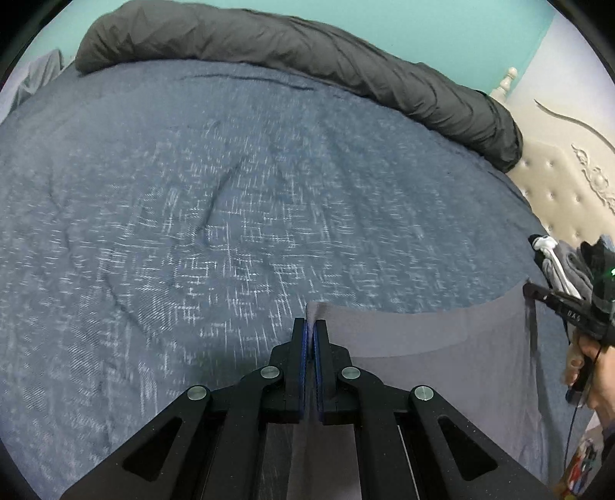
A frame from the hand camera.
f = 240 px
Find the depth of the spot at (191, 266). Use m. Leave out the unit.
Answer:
0.154
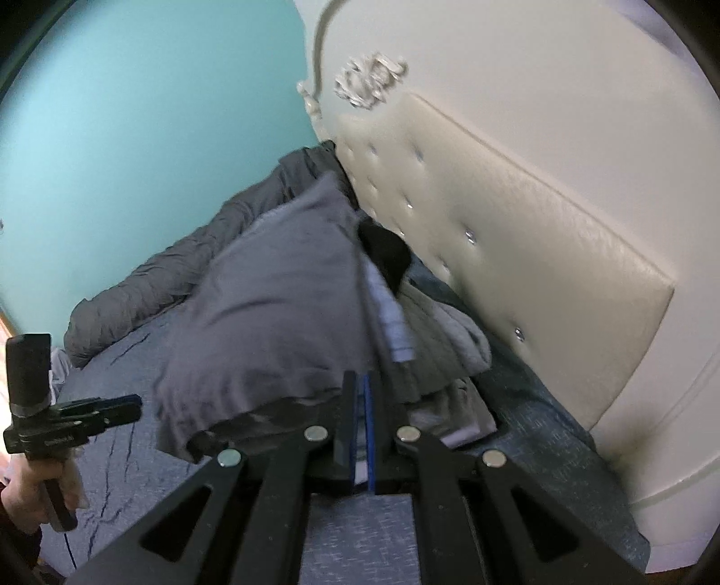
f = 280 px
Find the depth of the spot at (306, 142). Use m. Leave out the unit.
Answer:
1.041
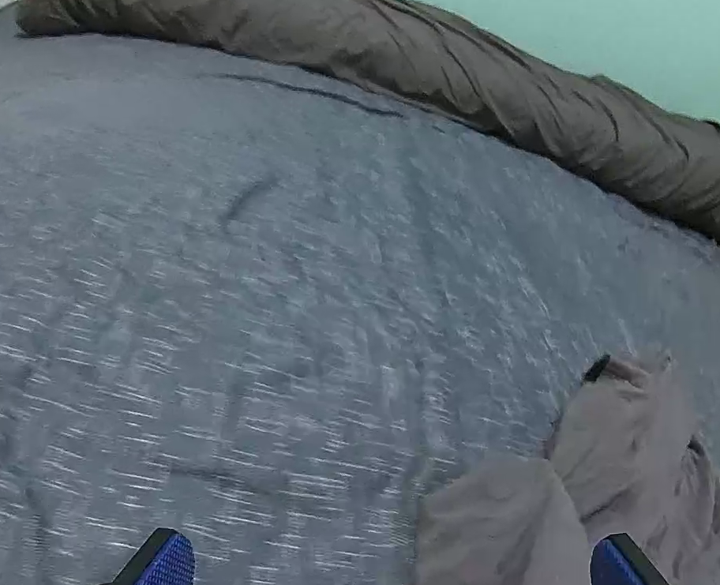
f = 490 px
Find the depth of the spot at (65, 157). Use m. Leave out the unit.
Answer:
0.344
